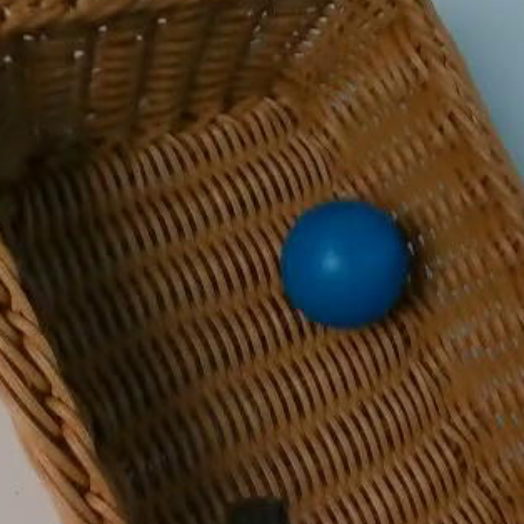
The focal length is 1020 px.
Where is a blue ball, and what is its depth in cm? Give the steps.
Location: (344, 256)
Edge pixels: (344, 201), (344, 327)
Apparent size = 327 - 201 = 126 px
True size ≈ 4.7 cm
Distance from the camera = focal length × true size / apparent size = 1020 × 4.7 / 126 = 38.0 cm
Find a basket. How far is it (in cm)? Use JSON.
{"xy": [122, 134], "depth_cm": 37.2}
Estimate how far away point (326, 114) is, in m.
0.410
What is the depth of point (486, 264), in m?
0.378
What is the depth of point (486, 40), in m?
0.491
